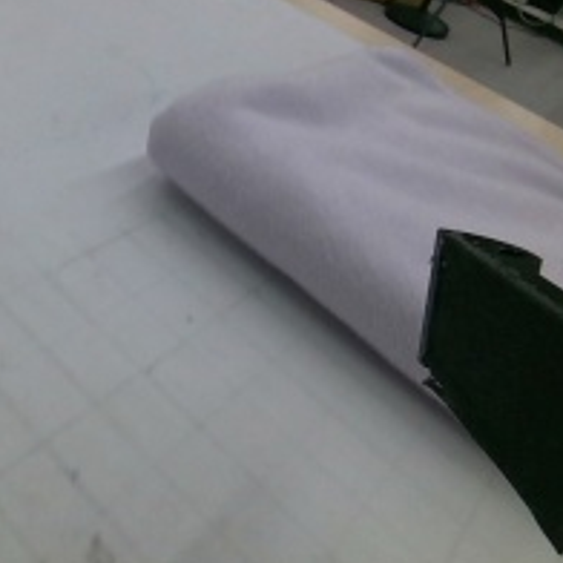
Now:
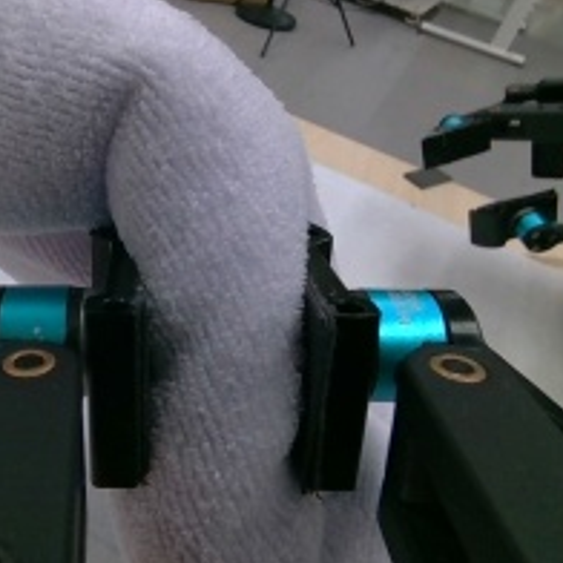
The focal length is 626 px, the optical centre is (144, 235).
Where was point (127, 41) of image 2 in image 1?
moved
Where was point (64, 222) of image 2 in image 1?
moved
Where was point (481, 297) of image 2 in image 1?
out of view
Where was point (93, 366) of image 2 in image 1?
on the gripper
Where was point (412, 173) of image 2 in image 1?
out of view
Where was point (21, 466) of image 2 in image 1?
on the gripper
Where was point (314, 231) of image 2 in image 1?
on the gripper
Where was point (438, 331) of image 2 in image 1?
on the gripper
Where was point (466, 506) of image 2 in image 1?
on the gripper
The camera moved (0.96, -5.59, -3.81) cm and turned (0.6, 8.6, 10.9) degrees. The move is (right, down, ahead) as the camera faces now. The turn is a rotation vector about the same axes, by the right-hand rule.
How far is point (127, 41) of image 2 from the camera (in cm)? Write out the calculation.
In image 1: it moved, so can't triangulate
Depth ≈ 8.2 cm
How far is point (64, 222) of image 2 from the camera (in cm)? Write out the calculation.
In image 1: it moved, so can't triangulate
Depth ≈ 9.3 cm
